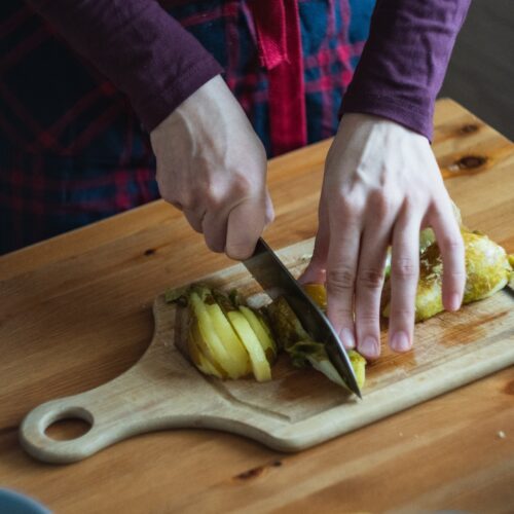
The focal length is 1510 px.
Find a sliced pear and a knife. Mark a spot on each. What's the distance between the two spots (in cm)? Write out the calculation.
Sliced pear: pixel (212, 337), depth ≈ 102.9 cm
Knife: pixel (300, 307), depth ≈ 103.3 cm
Difference across the image ≈ 6.3 cm
Depth difference = 103.3 - 102.9 = 0.4 cm
Straight-line distance = √(difference across the image² + depth difference²) = √(6.3² + 0.4²) = 6.3 cm
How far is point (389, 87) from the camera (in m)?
1.02
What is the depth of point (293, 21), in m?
1.18
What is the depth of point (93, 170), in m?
1.21
